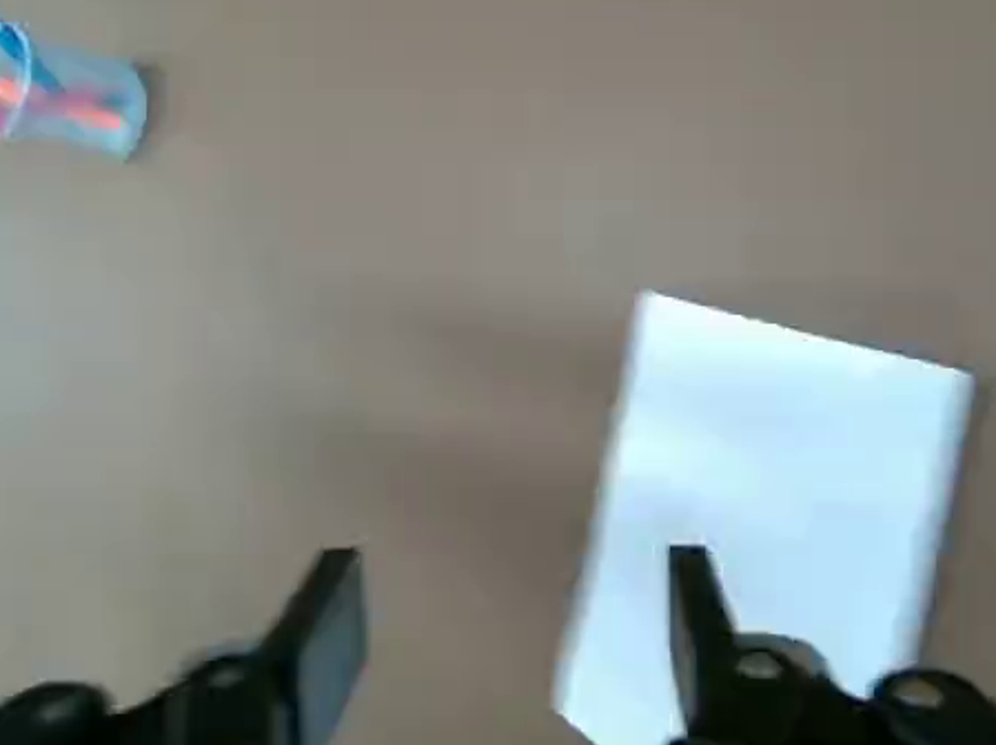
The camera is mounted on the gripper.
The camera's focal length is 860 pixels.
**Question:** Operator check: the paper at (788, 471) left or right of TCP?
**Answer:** Right.

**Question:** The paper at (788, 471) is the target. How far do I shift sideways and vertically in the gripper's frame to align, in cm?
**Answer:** Right: 10.1 centimetres, down: 5.2 centimetres.

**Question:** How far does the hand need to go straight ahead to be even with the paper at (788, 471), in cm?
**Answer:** About 20.1 centimetres.

